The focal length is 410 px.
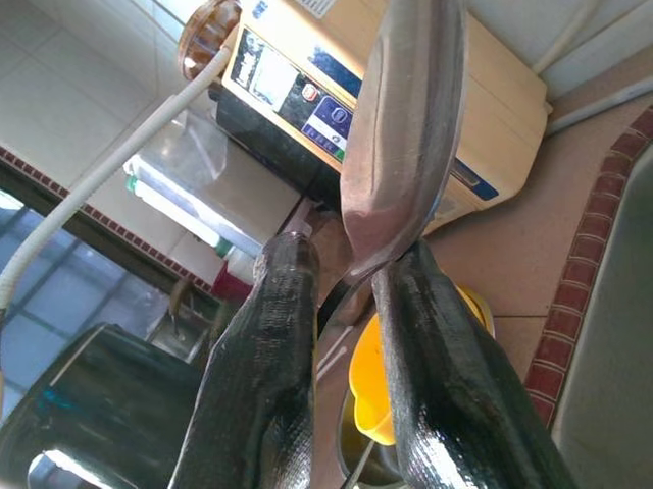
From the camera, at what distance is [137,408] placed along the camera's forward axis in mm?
415

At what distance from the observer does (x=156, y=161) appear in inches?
19.34

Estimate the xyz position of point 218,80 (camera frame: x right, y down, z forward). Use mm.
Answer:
(-106, -159, 412)

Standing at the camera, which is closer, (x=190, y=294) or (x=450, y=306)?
(x=450, y=306)

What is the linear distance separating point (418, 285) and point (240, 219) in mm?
446

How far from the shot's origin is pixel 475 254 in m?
0.368

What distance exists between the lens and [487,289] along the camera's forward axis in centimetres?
32.4

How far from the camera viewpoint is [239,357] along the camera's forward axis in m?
0.061

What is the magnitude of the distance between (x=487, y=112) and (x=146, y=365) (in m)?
0.417

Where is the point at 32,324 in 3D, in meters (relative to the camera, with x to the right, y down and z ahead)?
(-0.688, 0.204, 0.959)

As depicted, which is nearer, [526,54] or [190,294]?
[526,54]

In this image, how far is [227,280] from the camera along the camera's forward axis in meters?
0.752

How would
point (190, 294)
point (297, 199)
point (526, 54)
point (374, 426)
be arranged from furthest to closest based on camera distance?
point (190, 294), point (297, 199), point (526, 54), point (374, 426)

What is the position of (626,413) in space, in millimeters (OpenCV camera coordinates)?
(179, 103, 237)

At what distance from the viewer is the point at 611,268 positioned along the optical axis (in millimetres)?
262

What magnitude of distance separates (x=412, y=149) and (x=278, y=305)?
3.9 cm

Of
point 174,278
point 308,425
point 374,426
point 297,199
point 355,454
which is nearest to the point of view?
point 308,425

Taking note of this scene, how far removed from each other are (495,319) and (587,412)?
8.2 centimetres

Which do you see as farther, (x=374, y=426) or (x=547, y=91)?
(x=547, y=91)

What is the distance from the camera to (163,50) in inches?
30.31

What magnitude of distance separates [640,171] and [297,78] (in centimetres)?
26.7

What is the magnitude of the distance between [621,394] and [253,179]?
0.415 metres

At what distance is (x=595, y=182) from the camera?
0.291 meters
